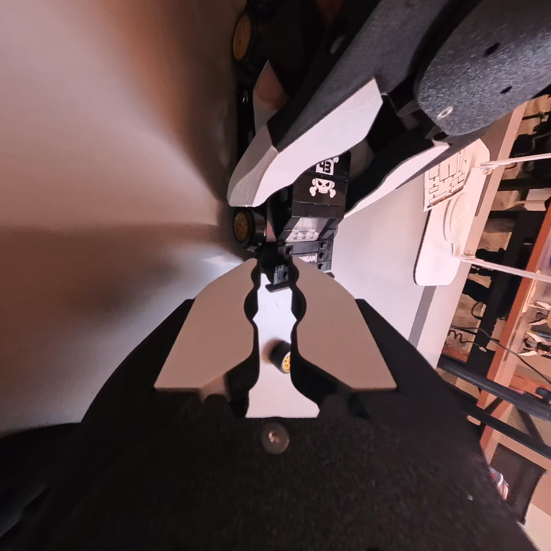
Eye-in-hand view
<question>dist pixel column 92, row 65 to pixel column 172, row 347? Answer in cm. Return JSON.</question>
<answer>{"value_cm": 12.7}</answer>
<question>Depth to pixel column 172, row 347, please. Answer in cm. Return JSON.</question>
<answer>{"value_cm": 7.5}</answer>
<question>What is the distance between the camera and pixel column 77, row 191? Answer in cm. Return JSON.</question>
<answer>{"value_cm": 10.8}</answer>
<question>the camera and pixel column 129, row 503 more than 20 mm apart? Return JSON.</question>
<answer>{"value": true}</answer>
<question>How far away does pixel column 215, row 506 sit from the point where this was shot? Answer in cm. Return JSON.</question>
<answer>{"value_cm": 4.1}</answer>
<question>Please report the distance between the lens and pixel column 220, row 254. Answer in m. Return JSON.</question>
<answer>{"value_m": 0.156}</answer>
